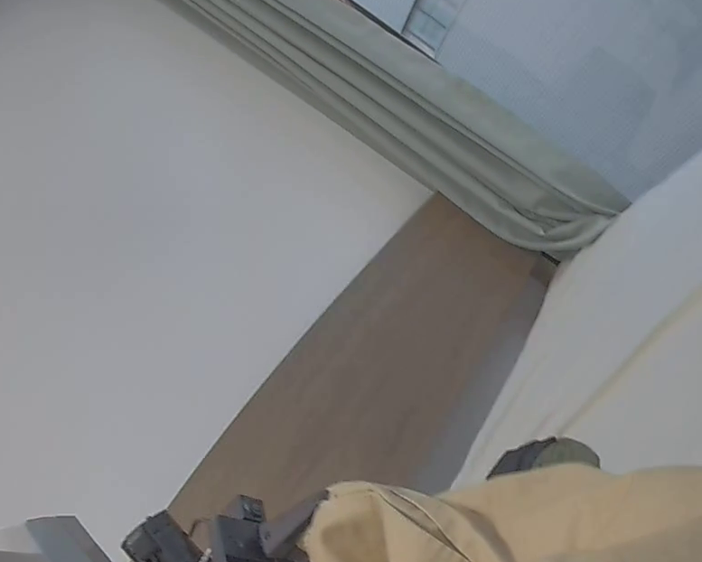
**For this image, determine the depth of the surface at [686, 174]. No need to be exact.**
0.89 m.

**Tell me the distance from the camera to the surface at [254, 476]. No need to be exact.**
1.01 m.

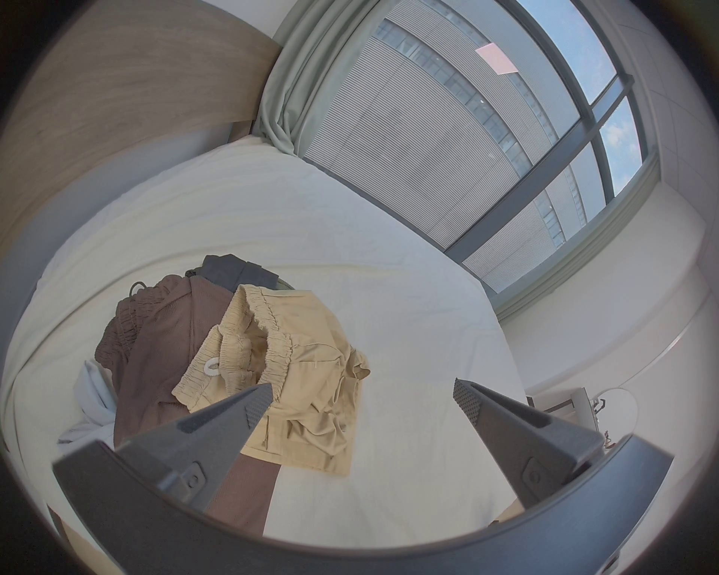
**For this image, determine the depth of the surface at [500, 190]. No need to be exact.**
1.11 m.

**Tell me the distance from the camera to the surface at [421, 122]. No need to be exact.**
0.86 m.

